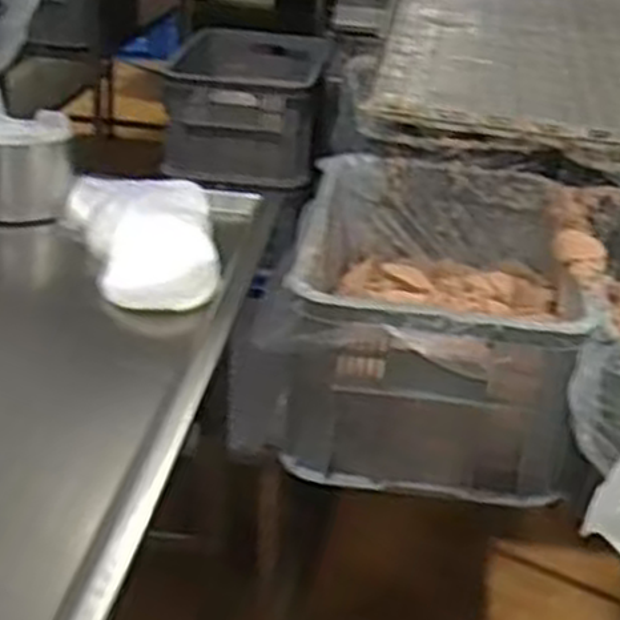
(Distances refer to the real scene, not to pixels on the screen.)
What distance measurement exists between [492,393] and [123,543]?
514 millimetres

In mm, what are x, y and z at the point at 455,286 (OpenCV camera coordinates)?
(198, -32, 1360)

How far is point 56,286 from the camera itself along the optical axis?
1517 mm

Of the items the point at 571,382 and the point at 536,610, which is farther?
the point at 536,610

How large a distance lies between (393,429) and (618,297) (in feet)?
1.315

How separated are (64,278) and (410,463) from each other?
23.44 inches

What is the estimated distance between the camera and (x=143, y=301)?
3.924 feet

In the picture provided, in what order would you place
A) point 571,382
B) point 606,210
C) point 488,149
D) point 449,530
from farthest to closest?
1. point 449,530
2. point 488,149
3. point 606,210
4. point 571,382

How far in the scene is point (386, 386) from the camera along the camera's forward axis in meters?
1.193

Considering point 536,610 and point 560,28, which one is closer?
point 560,28

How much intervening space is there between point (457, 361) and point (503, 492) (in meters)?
0.217

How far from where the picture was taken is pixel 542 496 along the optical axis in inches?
48.62

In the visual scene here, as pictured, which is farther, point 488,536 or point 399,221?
point 488,536

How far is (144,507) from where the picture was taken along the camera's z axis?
87.1cm

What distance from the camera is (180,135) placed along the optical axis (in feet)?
7.928

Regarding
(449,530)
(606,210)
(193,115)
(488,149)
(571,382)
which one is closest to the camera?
(571,382)

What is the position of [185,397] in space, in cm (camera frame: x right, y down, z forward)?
(-11.6, 8.1, 99.2)

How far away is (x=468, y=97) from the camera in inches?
54.28

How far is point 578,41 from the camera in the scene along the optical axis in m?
1.615

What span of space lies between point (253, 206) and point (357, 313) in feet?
1.293

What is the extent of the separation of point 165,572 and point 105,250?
0.632 meters

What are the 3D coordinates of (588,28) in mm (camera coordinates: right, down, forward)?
(477, -482, 1663)

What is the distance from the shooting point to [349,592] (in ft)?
6.812
